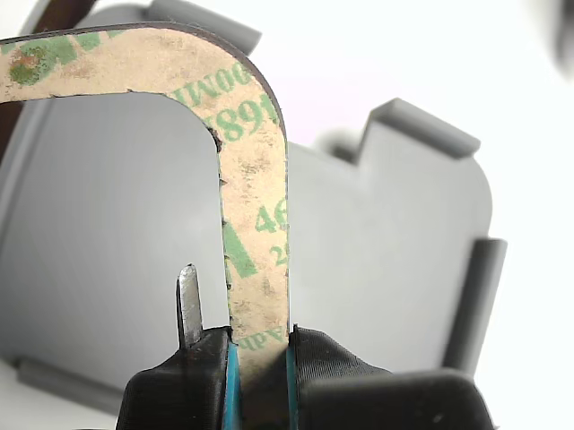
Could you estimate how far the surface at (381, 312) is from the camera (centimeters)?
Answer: Approximately 31.4cm.
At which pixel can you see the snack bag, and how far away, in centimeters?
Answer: Snack bag not visible.
